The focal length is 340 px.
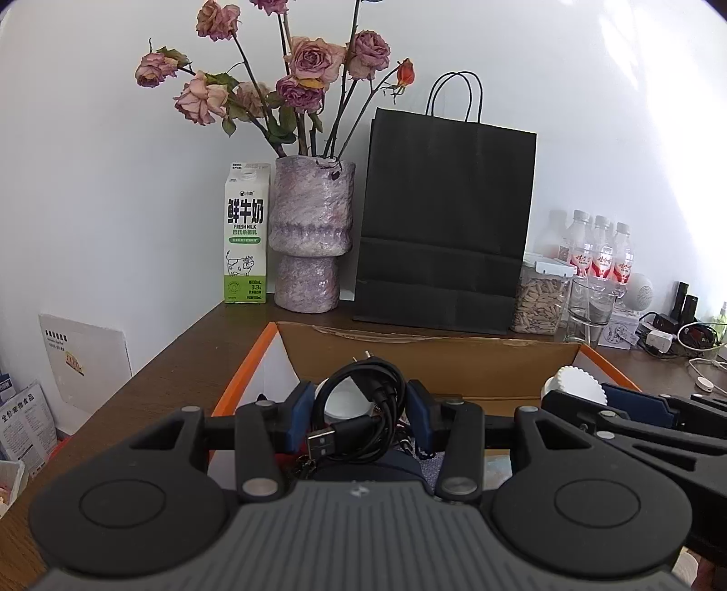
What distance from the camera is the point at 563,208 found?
55.4cm

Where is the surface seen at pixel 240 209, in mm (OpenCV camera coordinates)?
(-190, -149, 498)

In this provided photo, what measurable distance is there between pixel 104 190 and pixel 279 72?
47.5 cm

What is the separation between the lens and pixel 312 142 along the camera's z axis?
1.444ft

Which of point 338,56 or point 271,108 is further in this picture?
point 271,108

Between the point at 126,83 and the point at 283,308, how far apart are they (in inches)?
25.19

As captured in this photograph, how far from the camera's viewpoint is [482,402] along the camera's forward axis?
327 mm

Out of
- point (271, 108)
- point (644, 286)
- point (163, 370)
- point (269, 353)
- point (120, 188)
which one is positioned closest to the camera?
point (269, 353)

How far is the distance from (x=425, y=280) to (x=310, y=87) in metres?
0.32

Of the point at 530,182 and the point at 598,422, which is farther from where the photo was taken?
the point at 530,182

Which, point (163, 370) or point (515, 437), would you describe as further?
point (163, 370)

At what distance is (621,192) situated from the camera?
0.53m

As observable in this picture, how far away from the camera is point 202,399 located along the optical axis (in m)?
0.29

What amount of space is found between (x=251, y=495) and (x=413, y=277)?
1.522ft

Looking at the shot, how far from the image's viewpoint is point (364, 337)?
311mm

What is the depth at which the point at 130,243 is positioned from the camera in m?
0.62

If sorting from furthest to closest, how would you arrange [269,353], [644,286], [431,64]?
[644,286], [431,64], [269,353]

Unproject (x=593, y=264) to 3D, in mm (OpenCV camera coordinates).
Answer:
(445, -76, 538)

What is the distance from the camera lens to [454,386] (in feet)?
1.08

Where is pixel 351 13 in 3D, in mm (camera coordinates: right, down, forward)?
(-17, -536, 455)

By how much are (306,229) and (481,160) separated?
27.9cm

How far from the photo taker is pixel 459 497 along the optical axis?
55mm

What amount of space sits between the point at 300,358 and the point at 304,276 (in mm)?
222
